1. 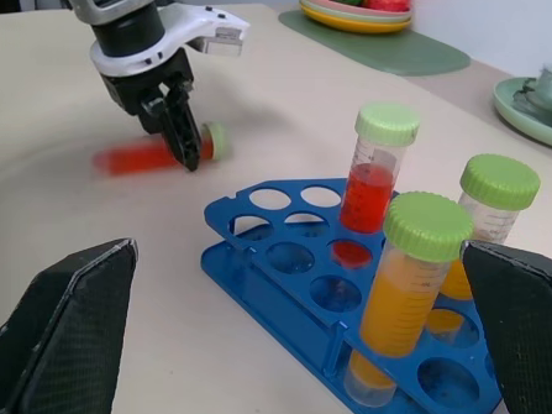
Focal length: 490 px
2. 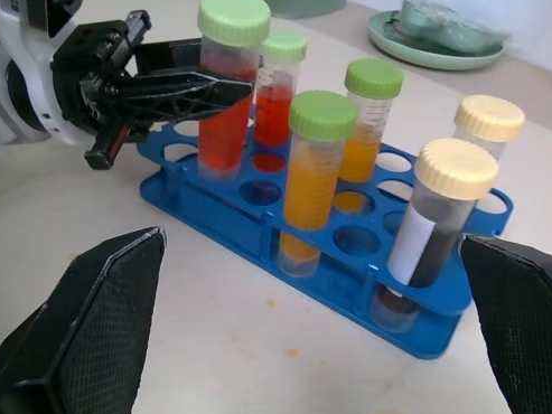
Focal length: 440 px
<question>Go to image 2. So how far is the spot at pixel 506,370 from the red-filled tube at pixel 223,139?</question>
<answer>about 21.3 centimeters</answer>
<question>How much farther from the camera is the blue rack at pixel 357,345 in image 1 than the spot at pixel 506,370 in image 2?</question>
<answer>15.0 centimeters</answer>
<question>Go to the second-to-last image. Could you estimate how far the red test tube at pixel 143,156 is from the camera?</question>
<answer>about 40.1 centimeters</answer>
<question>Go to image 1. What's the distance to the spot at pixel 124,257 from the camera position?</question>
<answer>about 8.8 centimeters</answer>
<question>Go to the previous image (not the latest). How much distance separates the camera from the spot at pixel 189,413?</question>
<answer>about 23.9 centimeters</answer>
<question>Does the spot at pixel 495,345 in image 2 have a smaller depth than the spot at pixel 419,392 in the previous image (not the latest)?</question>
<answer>yes</answer>
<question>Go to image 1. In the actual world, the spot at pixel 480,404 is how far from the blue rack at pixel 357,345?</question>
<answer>about 5.8 centimeters</answer>
